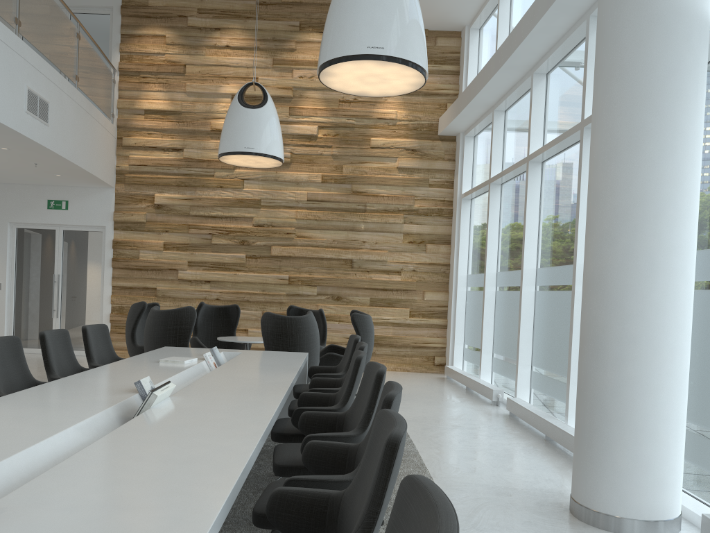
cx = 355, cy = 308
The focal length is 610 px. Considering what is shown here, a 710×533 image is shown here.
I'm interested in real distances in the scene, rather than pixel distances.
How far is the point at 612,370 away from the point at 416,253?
7499 millimetres

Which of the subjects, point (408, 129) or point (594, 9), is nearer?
point (594, 9)

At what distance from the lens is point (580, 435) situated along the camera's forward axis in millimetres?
3978

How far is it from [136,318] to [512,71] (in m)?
5.76

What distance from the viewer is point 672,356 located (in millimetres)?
3690

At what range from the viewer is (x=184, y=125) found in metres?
11.1

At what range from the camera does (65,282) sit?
1136 centimetres

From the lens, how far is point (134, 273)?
11218 millimetres

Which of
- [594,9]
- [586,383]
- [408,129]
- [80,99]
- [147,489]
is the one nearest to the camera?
[147,489]

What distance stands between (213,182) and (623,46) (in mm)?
8501

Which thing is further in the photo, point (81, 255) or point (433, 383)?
point (81, 255)

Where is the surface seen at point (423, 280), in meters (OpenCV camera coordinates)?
(1.24, -0.51, 11.13)

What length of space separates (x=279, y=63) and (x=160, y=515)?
417 inches

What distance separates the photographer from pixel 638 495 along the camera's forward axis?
371cm

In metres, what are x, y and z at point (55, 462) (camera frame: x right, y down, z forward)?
(-1.21, 0.62, 2.48)

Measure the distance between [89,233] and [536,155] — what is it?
8.10 m

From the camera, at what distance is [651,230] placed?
367 centimetres

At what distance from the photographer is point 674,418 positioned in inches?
146

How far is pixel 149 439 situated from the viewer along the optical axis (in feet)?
8.42

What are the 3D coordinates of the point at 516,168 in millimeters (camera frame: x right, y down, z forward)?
(2132, -1852, 8133)

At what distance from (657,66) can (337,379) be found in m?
3.34

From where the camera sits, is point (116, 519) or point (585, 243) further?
point (585, 243)

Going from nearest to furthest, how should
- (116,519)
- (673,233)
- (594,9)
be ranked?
(116,519), (673,233), (594,9)
